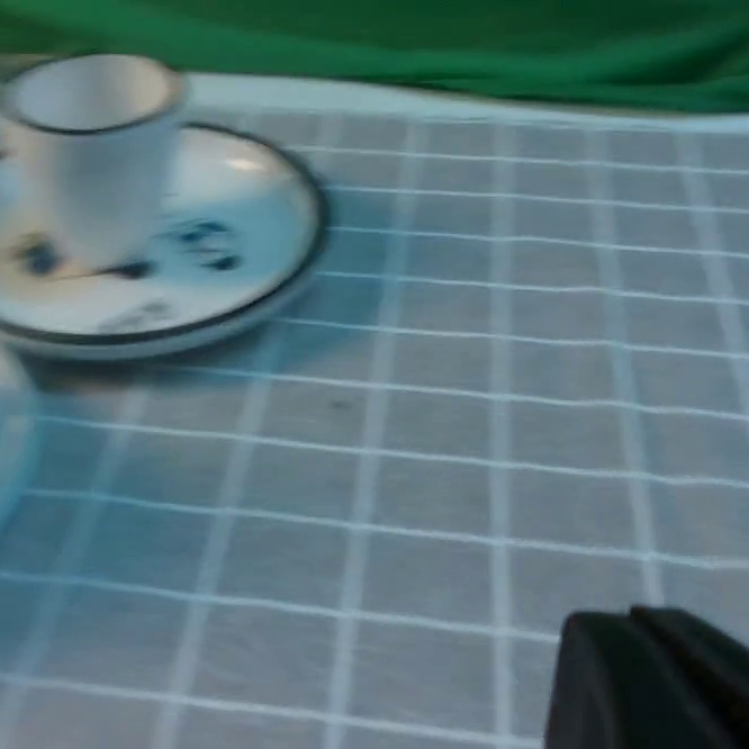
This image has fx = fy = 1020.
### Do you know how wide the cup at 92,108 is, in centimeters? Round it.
7

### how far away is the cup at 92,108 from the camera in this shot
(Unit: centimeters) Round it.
45

